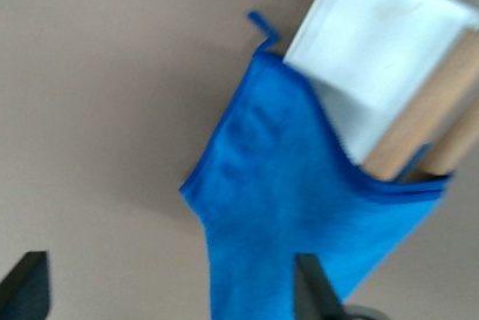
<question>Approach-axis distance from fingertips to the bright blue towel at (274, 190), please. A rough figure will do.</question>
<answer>5in</answer>
